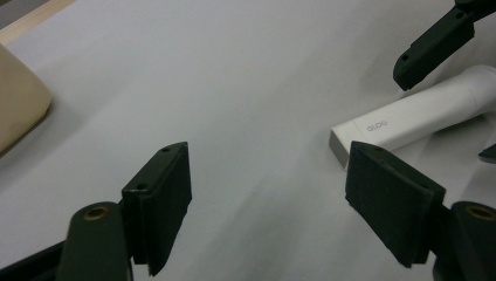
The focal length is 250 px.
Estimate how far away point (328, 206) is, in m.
0.133
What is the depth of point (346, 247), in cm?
12.2
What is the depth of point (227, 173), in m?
0.151
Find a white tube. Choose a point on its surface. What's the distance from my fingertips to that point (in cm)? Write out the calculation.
Where the fingertips would meet: pixel (269, 157), depth ≈ 11.4 cm
White tube: pixel (460, 97), depth ≈ 12.9 cm
Forward = object depth - fingertip depth = 12.9 - 11.4 = 1.5 cm
Right of the fingertips ≈ 10.0 cm
Down from the fingertips ≈ -3.0 cm
Straight-line distance = sqrt(forward^2 + right^2 + down^2) = sqrt(1.5^2 + 10.0^2 + (-3.0)^2) = 10.5 cm
